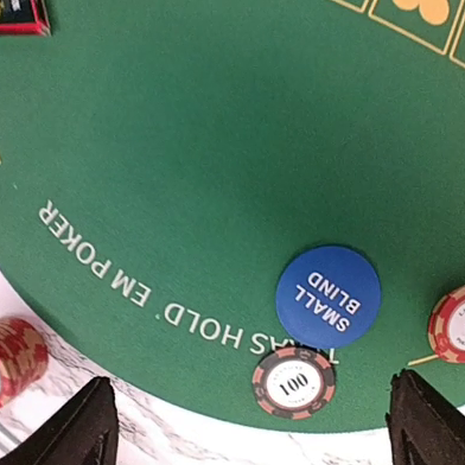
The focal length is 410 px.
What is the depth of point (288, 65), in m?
0.182
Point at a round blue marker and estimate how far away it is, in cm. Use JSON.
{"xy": [329, 286], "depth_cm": 17.9}
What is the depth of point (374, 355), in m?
0.181
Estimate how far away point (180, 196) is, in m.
0.186
